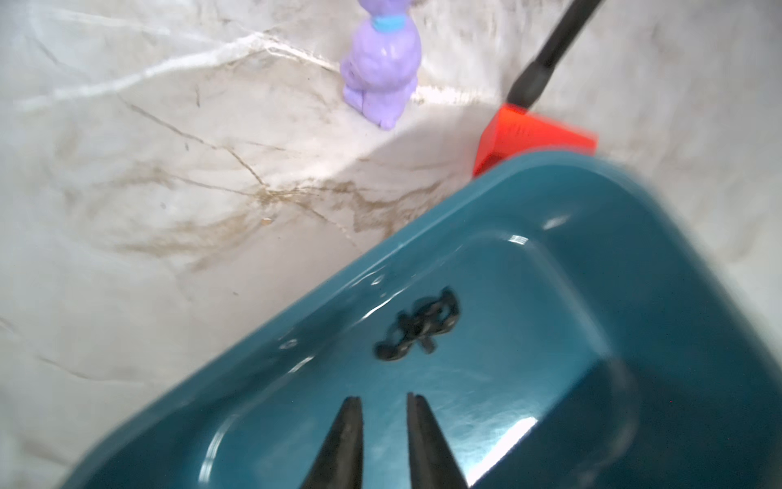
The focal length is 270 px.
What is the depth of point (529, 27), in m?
0.185
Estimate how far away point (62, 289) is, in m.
0.139
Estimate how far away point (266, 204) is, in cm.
15.4
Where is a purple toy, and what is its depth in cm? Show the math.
Position in the image: (378, 68)
Edge pixels: (347, 56), (417, 68)
Size in pixels = sqrt((417 - 347)^2 + (68 - 56)^2) = 71 px
Physical size: about 3.4 cm
Distance from the camera = focal length * physical size / size in pixels = 270 * 3.4 / 71 = 12.9 cm
